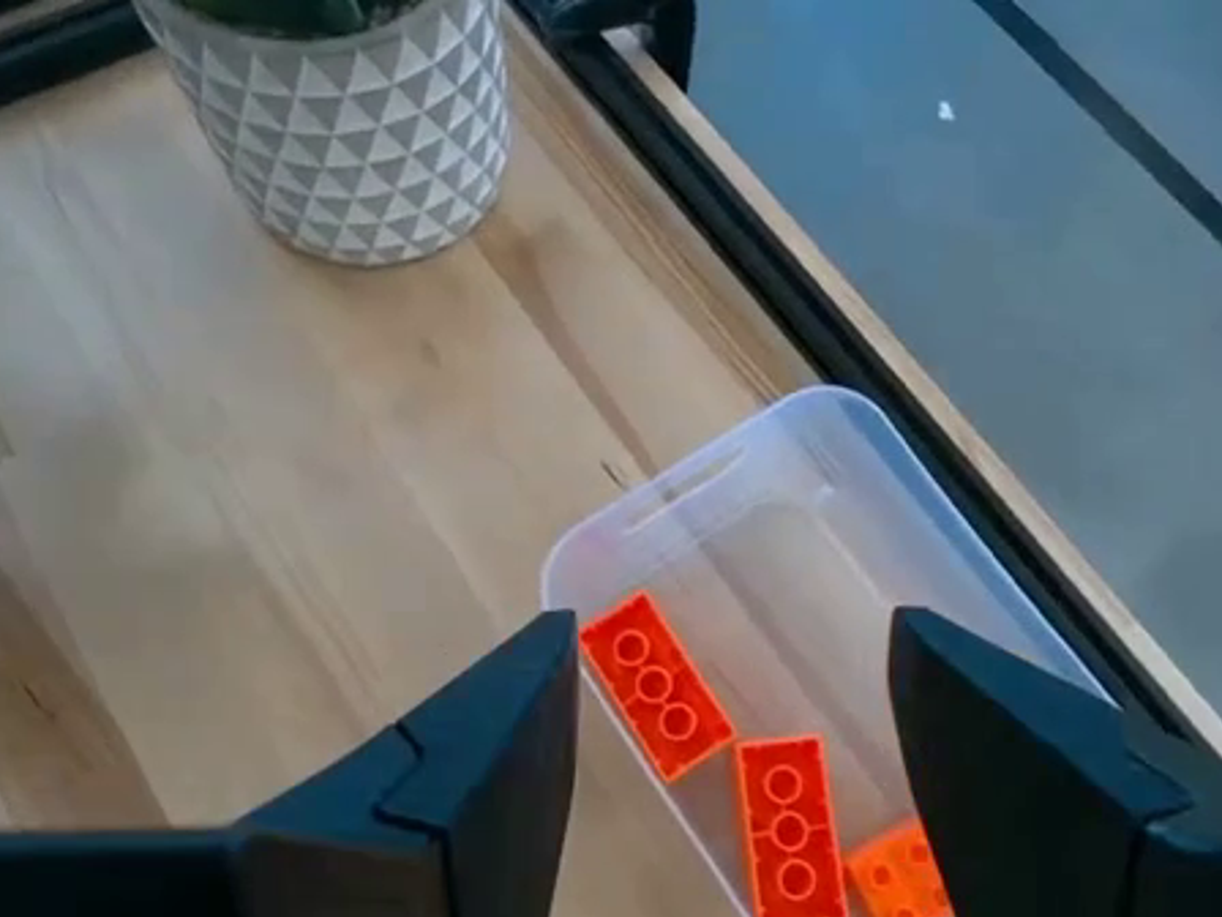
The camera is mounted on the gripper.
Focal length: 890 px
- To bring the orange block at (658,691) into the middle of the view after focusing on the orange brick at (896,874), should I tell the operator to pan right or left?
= left
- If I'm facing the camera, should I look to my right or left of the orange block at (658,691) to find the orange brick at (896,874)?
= left
